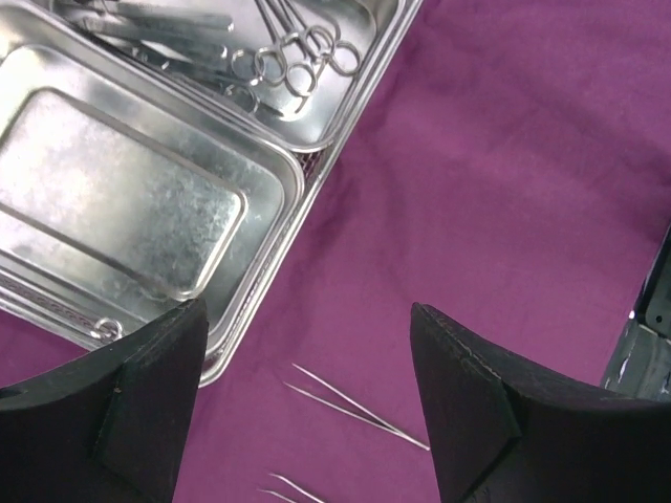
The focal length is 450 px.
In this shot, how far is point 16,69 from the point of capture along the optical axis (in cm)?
31.1

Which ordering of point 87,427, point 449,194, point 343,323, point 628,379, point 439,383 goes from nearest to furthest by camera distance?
point 87,427, point 439,383, point 343,323, point 449,194, point 628,379

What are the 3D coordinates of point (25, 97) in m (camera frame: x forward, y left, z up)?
(0.312, 0.222, 0.110)

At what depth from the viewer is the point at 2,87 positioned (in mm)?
308

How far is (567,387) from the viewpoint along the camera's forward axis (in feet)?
0.256

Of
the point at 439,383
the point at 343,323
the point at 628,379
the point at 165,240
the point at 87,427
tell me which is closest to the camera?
the point at 87,427

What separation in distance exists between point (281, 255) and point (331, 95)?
153 millimetres

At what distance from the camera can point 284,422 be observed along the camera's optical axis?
0.347m

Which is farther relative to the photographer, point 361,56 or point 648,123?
point 648,123

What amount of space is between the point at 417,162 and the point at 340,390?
196 mm

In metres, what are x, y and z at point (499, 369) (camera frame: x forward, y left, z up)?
(0.088, -0.031, -0.023)

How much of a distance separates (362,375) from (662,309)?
0.931 feet

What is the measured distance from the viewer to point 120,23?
1.078ft

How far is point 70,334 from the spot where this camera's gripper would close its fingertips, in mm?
184

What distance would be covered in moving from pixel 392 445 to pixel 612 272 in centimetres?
25.2

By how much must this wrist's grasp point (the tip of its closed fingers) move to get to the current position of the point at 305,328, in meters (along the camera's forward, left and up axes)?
(0.205, 0.014, -0.042)

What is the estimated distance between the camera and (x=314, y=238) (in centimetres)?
36.0

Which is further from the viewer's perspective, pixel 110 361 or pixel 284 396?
pixel 284 396

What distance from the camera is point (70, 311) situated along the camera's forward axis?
27.2cm

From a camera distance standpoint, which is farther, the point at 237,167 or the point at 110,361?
the point at 237,167

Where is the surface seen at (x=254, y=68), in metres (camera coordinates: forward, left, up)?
(0.349, 0.063, 0.142)

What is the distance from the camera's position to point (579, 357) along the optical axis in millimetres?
407

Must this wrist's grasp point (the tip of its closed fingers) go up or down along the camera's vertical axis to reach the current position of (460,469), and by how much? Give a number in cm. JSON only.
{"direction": "down", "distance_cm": 2.8}

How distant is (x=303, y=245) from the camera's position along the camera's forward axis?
0.358 metres

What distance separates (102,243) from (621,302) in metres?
0.442

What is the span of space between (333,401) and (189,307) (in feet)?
0.826

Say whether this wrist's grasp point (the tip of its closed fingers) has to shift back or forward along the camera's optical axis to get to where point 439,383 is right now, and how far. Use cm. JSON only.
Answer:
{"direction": "back", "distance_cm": 3.5}
